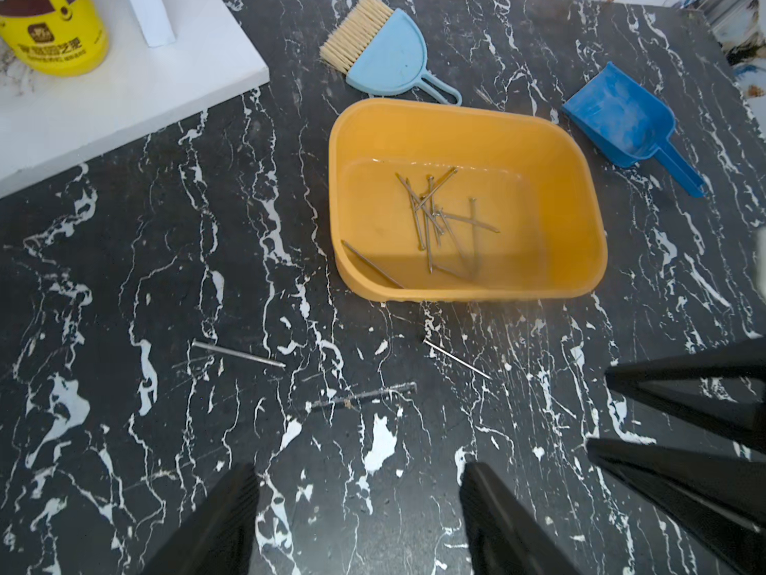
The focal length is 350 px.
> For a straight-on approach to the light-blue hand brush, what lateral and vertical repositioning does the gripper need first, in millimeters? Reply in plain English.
That's 23 millimeters right and 131 millimeters up.
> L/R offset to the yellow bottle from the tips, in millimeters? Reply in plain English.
My estimate is 234 millimeters left.
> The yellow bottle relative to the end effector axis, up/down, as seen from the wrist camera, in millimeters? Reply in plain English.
Looks like 133 millimeters up.
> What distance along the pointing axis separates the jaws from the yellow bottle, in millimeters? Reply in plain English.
Something like 240 millimeters.
